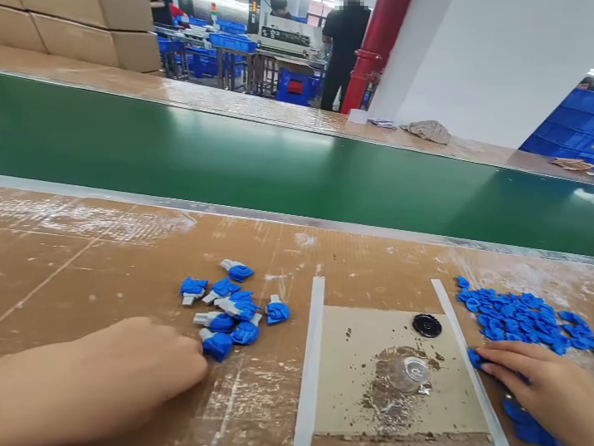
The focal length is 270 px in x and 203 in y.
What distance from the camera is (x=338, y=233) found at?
43.7cm

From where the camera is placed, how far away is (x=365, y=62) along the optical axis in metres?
1.53

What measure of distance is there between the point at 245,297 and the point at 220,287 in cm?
3.2

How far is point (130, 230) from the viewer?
395 mm

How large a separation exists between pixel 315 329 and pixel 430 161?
1389mm

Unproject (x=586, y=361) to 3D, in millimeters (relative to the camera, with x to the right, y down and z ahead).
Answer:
(370, 235, 288)

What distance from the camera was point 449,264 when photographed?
405mm

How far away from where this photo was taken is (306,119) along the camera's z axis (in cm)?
101.6

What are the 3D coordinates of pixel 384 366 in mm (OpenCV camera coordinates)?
(91, 196, 261)

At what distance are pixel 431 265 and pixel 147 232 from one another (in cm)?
42.4

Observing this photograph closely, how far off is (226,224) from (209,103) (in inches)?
32.01

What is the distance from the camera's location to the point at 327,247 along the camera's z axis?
0.41 metres

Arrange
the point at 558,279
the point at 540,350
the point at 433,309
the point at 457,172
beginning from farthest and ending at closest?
the point at 457,172 > the point at 558,279 > the point at 433,309 > the point at 540,350

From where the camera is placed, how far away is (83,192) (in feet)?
1.53

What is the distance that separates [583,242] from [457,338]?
1.77 meters

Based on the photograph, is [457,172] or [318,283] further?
[457,172]

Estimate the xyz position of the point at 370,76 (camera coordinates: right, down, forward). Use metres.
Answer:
(0.475, -1.233, 1.644)

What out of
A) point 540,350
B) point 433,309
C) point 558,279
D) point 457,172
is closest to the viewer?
point 540,350

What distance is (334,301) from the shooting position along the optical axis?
32.5cm

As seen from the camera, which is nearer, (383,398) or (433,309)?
(383,398)

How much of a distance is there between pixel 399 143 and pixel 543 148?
139.8 centimetres

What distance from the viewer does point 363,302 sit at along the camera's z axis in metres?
0.33

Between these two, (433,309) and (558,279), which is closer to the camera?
(433,309)
